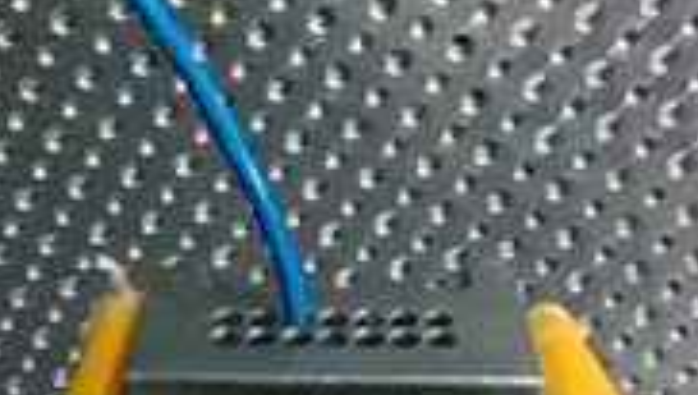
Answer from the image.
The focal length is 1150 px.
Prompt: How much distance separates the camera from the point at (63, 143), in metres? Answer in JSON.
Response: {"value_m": 0.394}

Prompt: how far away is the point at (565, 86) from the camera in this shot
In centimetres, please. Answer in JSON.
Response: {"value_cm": 37.2}

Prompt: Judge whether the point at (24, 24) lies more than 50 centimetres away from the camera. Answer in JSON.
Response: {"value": false}

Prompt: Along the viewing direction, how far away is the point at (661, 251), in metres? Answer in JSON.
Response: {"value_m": 0.405}

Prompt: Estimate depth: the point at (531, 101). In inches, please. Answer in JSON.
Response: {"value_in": 14.8}

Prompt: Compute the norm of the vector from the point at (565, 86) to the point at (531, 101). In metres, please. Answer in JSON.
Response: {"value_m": 0.012}

